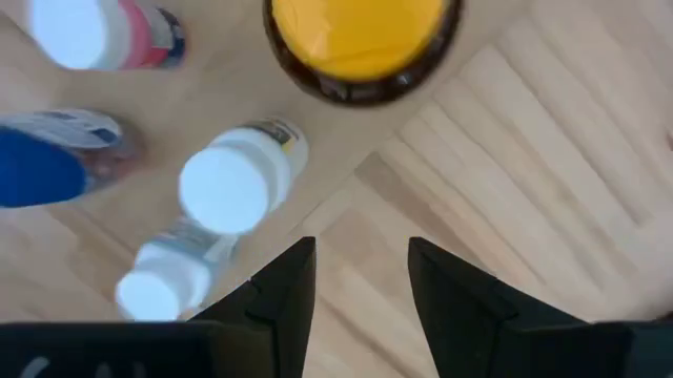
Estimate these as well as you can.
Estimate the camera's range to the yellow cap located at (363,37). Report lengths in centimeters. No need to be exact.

9

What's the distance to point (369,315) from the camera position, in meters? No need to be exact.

0.34

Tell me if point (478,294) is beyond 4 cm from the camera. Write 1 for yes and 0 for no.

1

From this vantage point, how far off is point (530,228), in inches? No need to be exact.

11

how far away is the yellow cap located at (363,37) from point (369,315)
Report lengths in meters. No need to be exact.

0.30

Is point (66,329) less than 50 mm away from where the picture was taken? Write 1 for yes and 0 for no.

1

